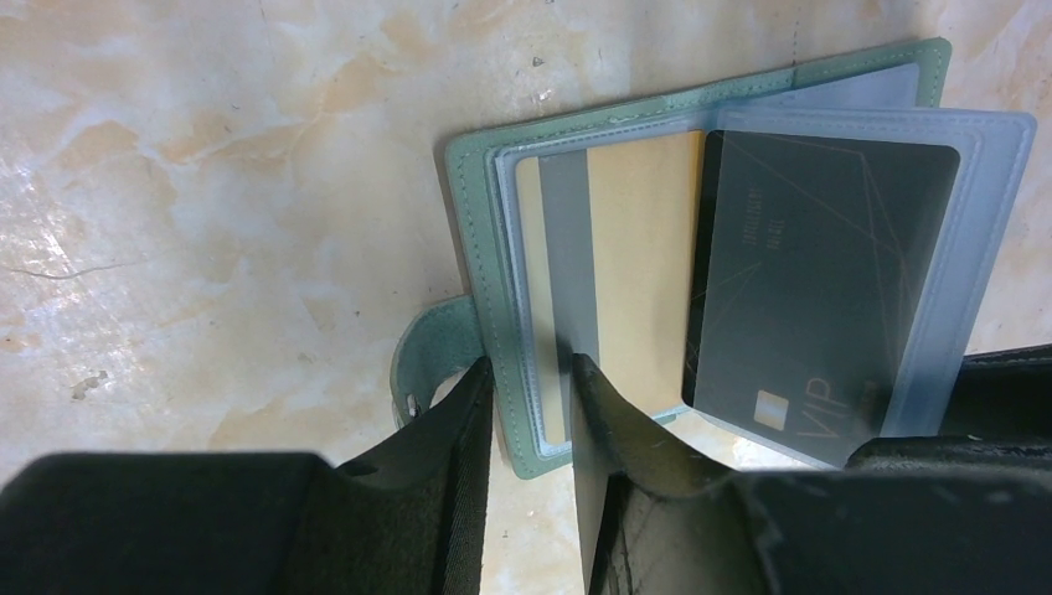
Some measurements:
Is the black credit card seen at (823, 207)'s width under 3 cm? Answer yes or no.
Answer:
no
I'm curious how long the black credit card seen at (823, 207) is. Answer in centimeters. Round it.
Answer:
9 cm
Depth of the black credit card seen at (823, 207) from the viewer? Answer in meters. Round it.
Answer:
0.13 m
